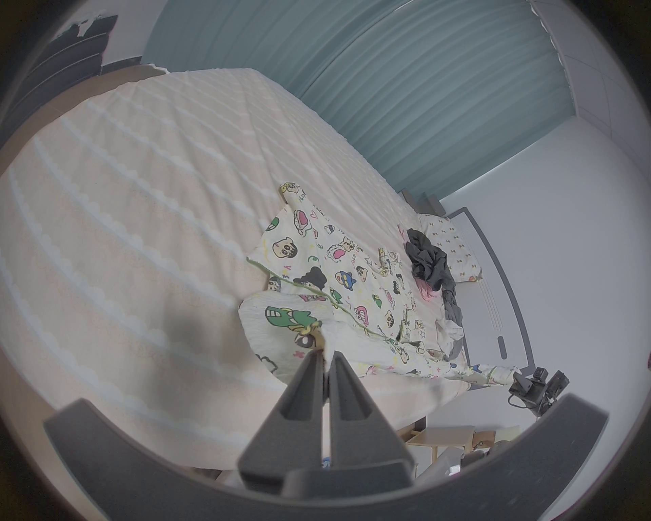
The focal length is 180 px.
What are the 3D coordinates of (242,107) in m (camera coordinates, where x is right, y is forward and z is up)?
(-0.262, 0.415, 0.490)

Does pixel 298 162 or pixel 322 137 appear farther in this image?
pixel 322 137

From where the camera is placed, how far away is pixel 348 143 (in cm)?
106.8

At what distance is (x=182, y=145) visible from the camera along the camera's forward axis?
9.32 inches

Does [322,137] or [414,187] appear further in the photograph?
[414,187]

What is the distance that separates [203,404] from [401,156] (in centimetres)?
189.5

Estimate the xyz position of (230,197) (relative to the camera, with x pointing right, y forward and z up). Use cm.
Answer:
(-16.5, 27.2, 11.0)

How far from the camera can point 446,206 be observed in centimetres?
167.2

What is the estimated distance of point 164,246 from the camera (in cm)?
17.2

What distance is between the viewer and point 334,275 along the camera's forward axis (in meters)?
0.358

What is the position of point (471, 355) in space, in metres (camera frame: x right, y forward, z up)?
(0.996, 0.886, -0.650)

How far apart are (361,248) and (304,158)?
34.0 cm

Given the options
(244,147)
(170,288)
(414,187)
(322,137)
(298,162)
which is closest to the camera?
(170,288)

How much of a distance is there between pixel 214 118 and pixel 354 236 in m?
0.501

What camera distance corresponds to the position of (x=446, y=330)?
2.124 feet

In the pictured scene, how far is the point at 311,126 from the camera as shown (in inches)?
29.31

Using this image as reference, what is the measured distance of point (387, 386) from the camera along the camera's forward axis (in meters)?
0.330

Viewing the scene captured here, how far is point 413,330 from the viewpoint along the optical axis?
19.52 inches

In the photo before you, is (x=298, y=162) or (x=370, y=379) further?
(x=298, y=162)

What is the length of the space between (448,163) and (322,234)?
1.819 m

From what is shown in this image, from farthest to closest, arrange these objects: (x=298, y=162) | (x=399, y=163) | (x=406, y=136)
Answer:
(x=399, y=163)
(x=406, y=136)
(x=298, y=162)

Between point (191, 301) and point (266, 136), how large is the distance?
0.486m

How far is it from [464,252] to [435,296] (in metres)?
0.802
